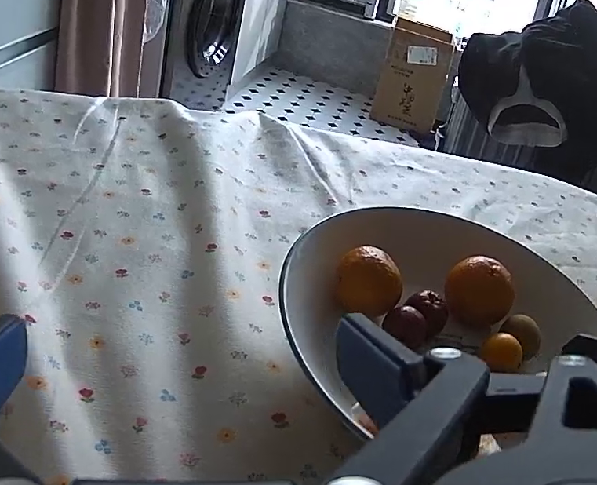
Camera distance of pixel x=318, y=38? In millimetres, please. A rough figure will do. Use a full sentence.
The camera is separated from pixel x=318, y=38 by 2802 mm.

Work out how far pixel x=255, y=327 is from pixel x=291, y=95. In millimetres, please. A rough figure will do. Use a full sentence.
The real-world distance between pixel x=255, y=327 and pixel x=291, y=95 is approximately 2384 mm.

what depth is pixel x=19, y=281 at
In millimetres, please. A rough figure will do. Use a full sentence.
Measured from the camera, pixel x=19, y=281 is 273 mm away.

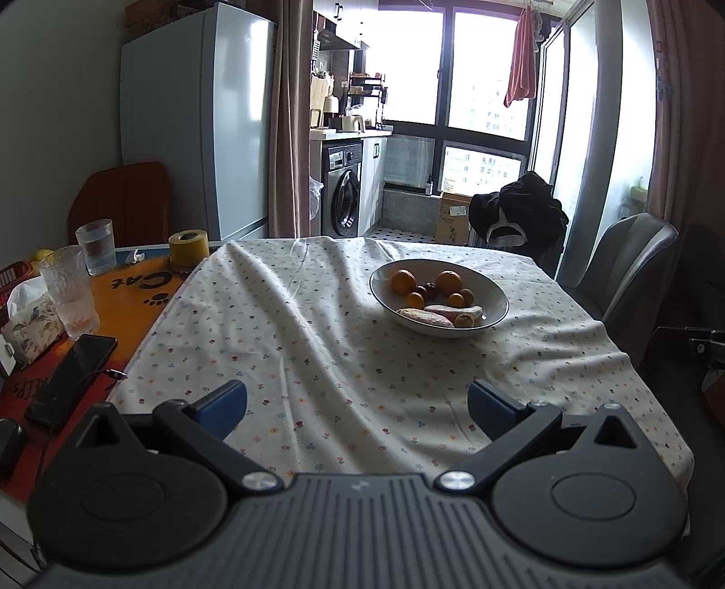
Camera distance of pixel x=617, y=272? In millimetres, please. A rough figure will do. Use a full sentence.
The camera is separated from pixel x=617, y=272 by 1066 mm.

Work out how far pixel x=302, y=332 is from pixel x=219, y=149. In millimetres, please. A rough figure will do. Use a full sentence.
The real-world distance between pixel x=302, y=332 and pixel x=219, y=149 is approximately 883 mm.

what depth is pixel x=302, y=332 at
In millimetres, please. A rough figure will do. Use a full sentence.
Measured from the camera, pixel x=302, y=332 is 423 mm away.

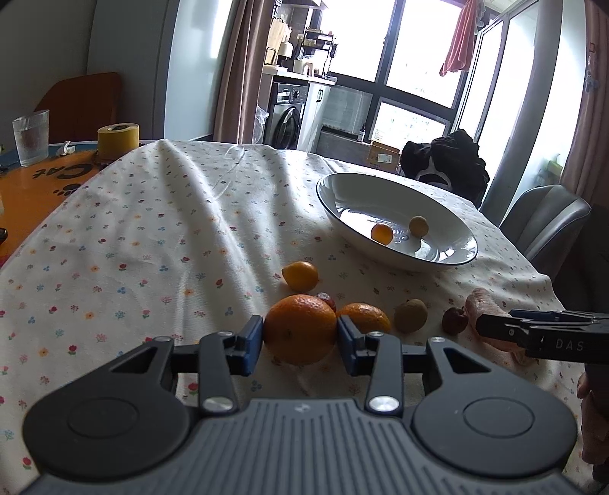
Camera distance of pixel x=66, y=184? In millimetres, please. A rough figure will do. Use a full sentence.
The camera is separated from pixel x=66, y=184 by 304 mm.

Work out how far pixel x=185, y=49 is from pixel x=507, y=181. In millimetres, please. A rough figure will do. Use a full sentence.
The real-world distance between pixel x=185, y=49 and pixel x=507, y=181 is approximately 1511 mm.

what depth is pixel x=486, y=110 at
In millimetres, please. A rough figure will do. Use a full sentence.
Measured from the camera, pixel x=486, y=110 is 1504 mm away.

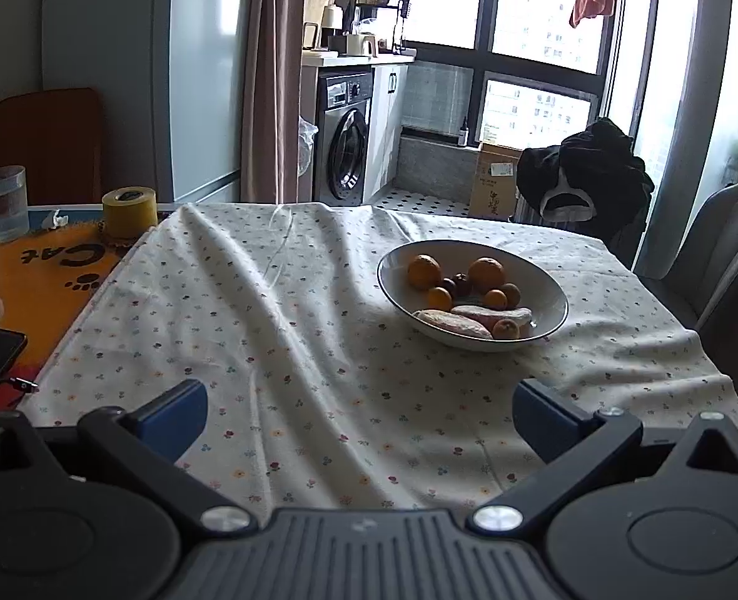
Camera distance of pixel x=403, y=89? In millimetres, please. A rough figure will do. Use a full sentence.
The camera is separated from pixel x=403, y=89 by 2793 mm.

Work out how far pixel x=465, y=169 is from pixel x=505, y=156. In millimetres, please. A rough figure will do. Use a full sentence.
The real-world distance between pixel x=465, y=169 and pixel x=505, y=156 is approximately 388 mm.

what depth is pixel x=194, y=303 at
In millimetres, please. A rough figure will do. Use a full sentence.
Measured from the camera, pixel x=194, y=303 is 467 mm away.

